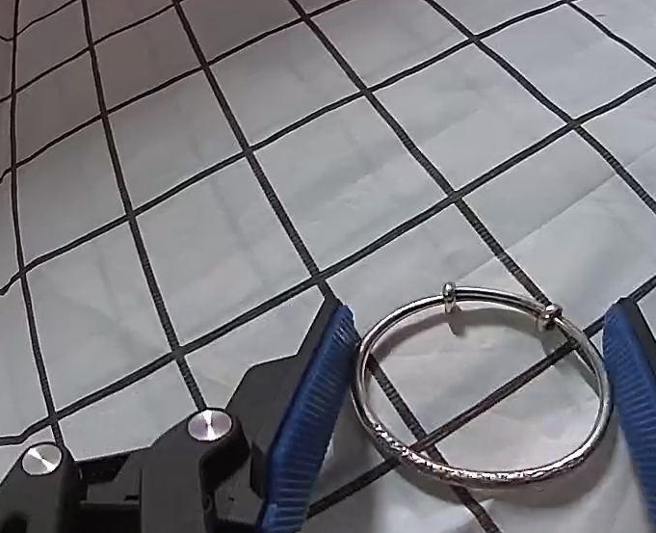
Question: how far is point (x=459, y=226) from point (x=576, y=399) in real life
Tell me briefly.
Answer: The actual distance between point (x=576, y=399) and point (x=459, y=226) is close to 5.0 centimeters.

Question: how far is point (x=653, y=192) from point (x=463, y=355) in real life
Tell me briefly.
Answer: The actual distance between point (x=463, y=355) and point (x=653, y=192) is close to 6.4 centimeters.

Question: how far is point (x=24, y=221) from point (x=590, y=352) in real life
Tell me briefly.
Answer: The actual distance between point (x=590, y=352) and point (x=24, y=221) is close to 16.4 centimeters.

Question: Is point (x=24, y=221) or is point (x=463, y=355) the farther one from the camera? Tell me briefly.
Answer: Depth comparison of point (x=24, y=221) and point (x=463, y=355): the farther is point (x=24, y=221).

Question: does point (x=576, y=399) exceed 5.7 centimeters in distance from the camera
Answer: yes

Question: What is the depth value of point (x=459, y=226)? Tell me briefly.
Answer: The depth of point (x=459, y=226) is 13.9 centimeters.

